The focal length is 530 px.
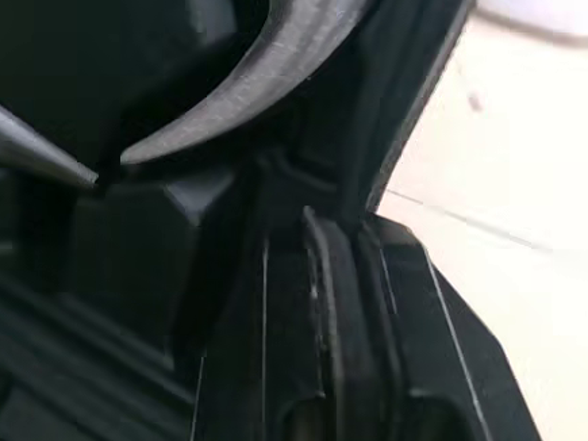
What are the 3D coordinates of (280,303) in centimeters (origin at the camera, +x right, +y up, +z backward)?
(-0.2, -1.0, -6.5)

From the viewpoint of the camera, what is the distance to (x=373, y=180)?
8.2 centimetres

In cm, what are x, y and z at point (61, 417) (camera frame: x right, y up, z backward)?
(-4.8, -4.0, -10.7)

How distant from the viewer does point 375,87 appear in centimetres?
7.6

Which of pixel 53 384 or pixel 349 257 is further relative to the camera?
pixel 53 384

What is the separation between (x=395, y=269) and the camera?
2.71 inches

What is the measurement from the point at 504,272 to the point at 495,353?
0.459 feet

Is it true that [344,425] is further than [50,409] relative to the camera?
No

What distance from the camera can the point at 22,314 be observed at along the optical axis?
11.3 centimetres

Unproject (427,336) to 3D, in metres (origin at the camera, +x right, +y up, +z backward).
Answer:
(0.015, -0.013, -0.061)

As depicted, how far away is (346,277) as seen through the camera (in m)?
0.069

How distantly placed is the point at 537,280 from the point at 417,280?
0.141 meters

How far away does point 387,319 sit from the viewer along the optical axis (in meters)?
0.062

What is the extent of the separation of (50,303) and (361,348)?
0.079 metres

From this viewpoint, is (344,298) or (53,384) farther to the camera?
(53,384)

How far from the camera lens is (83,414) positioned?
0.346ft

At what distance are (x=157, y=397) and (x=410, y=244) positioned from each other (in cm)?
6.1

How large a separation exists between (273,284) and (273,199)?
1.15 inches

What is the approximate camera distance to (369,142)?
7.9 cm

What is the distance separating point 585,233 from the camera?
0.203 m

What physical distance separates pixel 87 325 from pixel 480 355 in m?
0.080
